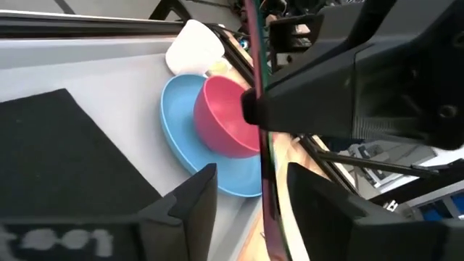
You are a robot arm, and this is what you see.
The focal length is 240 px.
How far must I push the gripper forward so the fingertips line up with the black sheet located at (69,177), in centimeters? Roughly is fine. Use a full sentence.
The gripper's remaining advance to be level with the black sheet located at (69,177) is 10 centimeters.
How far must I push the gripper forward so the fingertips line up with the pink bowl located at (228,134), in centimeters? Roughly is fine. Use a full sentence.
The gripper's remaining advance to be level with the pink bowl located at (228,134) is 21 centimeters.
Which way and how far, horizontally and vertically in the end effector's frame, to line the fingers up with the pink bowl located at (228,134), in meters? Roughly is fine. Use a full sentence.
The sideways and vertical offset from the gripper's axis to the pink bowl located at (228,134) is 0.02 meters left and 0.06 meters down.
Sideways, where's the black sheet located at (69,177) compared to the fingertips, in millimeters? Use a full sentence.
The TCP must translate sideways to align with the black sheet located at (69,177), by 169 millimeters left.
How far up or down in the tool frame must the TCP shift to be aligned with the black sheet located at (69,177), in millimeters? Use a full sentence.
The up/down offset of the black sheet located at (69,177) from the tool axis, in the tool frame, is 62 millimeters down.
